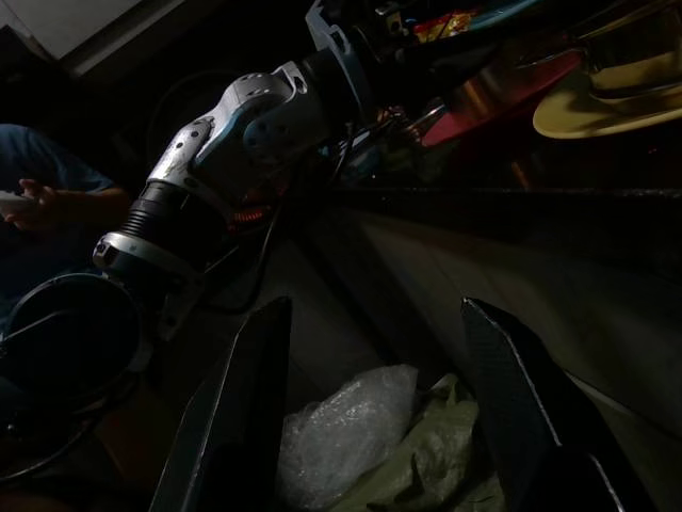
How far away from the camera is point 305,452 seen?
85.2cm

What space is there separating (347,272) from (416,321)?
187 mm

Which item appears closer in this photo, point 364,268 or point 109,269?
point 109,269

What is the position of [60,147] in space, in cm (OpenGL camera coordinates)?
(-65.1, 21.8, -100.4)

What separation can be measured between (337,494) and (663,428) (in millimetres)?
642

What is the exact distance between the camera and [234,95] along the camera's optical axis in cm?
28.4

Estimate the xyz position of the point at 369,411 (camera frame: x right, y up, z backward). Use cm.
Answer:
(5.7, -32.7, -83.2)

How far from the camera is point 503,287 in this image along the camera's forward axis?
38.8 centimetres

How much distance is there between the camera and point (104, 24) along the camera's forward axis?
1.007 m

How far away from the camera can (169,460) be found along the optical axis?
6.5 cm

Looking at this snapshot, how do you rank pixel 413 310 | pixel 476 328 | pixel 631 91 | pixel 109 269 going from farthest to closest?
1. pixel 413 310
2. pixel 109 269
3. pixel 631 91
4. pixel 476 328

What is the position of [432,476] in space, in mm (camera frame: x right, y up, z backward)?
(154, -391, -714)

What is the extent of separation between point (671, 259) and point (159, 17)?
1189 millimetres

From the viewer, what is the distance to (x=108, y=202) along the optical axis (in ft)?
3.144

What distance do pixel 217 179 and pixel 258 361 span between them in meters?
0.228

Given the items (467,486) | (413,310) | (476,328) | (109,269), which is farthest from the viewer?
(413,310)

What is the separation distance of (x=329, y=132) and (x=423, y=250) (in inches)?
12.06

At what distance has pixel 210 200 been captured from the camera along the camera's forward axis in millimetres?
284

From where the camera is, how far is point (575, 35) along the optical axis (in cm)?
19.3

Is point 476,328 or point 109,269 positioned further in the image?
point 109,269

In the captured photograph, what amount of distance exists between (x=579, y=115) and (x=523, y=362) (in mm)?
168

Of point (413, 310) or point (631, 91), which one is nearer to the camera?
point (631, 91)

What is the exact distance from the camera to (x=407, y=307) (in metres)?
0.938
